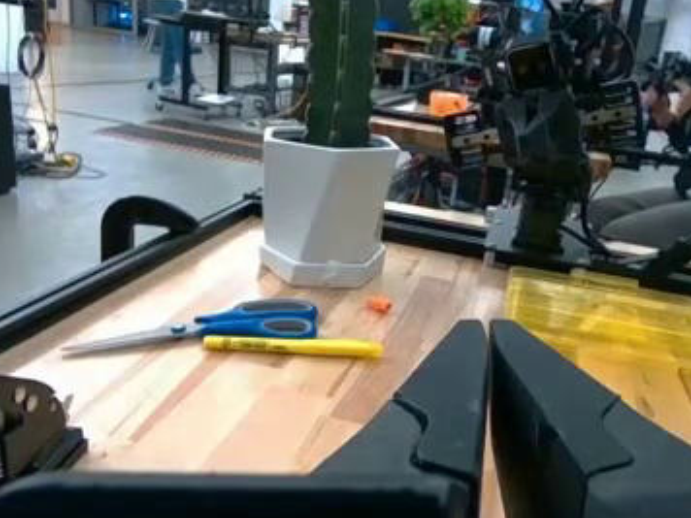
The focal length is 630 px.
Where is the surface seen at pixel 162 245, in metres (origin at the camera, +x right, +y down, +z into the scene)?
(-0.183, -0.014, 0.675)

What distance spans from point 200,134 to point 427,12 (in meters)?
3.452

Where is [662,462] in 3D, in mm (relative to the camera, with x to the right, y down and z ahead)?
(31, 20, 57)

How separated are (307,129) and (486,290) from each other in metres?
0.254

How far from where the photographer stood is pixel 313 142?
63.8 centimetres

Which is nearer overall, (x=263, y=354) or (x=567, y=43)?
(x=263, y=354)

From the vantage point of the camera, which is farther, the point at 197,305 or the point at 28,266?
the point at 28,266

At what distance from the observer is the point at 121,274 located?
610 millimetres

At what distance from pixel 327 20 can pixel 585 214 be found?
0.369 m

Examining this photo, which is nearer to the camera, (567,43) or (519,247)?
(567,43)

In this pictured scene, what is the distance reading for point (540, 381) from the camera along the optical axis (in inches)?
3.05

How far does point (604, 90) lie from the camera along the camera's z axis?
2.003ft

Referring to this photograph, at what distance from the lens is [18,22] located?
13.860 ft

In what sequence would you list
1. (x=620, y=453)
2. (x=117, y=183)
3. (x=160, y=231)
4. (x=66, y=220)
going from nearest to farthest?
(x=620, y=453), (x=160, y=231), (x=66, y=220), (x=117, y=183)

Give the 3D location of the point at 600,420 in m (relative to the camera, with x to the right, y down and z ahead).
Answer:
(0.028, 0.018, 0.066)

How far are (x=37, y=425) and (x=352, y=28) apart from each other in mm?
432

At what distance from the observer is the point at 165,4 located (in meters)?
5.632

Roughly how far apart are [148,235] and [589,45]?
0.513 meters

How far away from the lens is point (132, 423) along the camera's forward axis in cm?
41.4

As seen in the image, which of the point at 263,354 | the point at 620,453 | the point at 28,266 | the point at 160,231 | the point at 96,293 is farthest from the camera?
the point at 28,266

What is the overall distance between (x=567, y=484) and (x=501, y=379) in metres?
0.025

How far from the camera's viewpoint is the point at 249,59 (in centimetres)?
624.8

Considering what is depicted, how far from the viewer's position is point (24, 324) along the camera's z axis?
1.676 feet
